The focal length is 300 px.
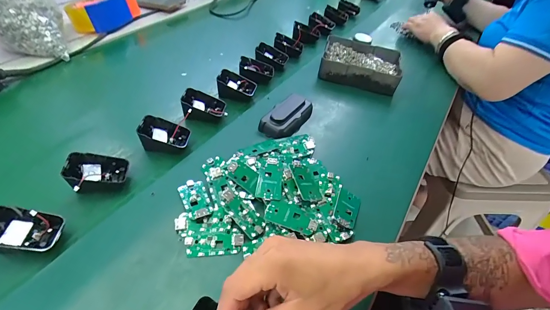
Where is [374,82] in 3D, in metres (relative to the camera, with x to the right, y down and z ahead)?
(0.202, -0.146, 0.599)

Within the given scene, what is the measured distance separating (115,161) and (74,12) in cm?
48.1

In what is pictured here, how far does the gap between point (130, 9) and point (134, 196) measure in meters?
0.56

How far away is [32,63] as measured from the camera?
59.3cm

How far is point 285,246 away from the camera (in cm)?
24.5

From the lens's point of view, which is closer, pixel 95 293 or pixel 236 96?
pixel 95 293

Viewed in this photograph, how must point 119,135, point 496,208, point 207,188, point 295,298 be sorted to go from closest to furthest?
1. point 295,298
2. point 207,188
3. point 119,135
4. point 496,208

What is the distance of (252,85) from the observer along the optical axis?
1.830ft

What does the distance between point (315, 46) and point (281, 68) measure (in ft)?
0.49

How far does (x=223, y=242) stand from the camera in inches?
13.33

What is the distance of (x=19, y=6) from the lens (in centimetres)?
56.4

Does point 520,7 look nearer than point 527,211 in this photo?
Yes

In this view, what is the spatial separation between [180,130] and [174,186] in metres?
0.10

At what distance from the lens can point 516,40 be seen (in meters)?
0.60

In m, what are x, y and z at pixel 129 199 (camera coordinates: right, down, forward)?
(-0.186, 0.056, 0.377)

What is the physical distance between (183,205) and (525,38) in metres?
0.72

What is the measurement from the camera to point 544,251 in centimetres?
28.1

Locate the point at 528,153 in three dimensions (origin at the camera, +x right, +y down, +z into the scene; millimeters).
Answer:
(605, -4, 707)

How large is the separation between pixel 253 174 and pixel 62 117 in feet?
1.54

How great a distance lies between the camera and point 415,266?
261 millimetres

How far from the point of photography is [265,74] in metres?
0.58

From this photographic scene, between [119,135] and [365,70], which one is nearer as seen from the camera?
[365,70]

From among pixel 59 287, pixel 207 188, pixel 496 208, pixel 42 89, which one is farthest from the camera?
pixel 496 208
